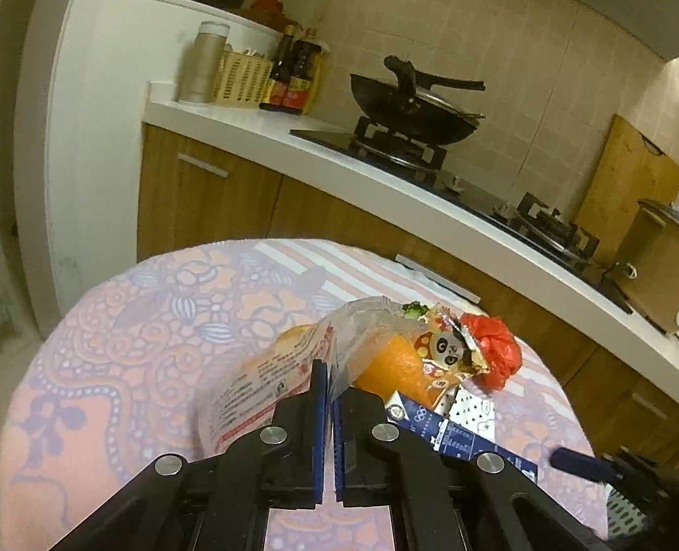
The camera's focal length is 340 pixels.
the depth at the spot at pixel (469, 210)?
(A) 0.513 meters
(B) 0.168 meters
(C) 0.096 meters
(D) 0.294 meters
(A)
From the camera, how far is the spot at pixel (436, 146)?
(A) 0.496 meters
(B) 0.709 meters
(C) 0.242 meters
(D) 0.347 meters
(B)
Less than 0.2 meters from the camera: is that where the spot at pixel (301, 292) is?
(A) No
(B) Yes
(A)
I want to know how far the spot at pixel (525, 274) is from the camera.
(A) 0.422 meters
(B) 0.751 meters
(A)
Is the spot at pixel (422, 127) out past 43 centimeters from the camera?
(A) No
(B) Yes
(B)
